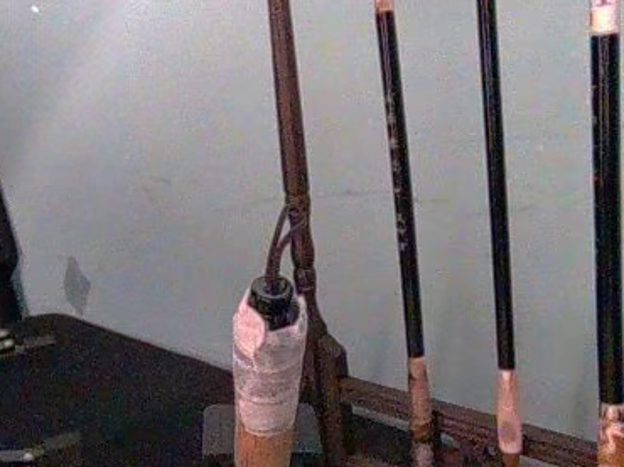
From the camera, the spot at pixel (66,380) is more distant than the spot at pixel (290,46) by 32.9 cm.
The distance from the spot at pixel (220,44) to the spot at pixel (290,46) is 22.1 cm.
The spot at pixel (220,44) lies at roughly 52.7 cm from the camera.
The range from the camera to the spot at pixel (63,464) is 31.7 cm.
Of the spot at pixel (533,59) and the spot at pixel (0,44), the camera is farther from the spot at pixel (0,44).
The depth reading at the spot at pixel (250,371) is 12.0 cm.
